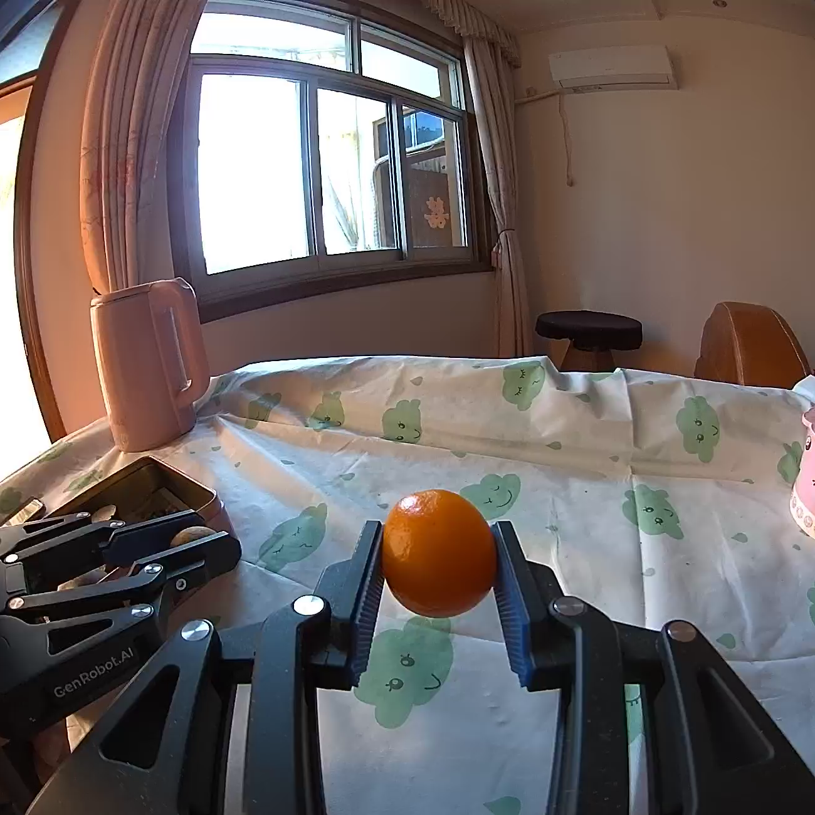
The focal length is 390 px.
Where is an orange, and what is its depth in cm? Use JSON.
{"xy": [438, 550], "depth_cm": 9.9}
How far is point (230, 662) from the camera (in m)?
0.06
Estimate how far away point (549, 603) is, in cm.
7.8
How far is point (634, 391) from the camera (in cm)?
32.5
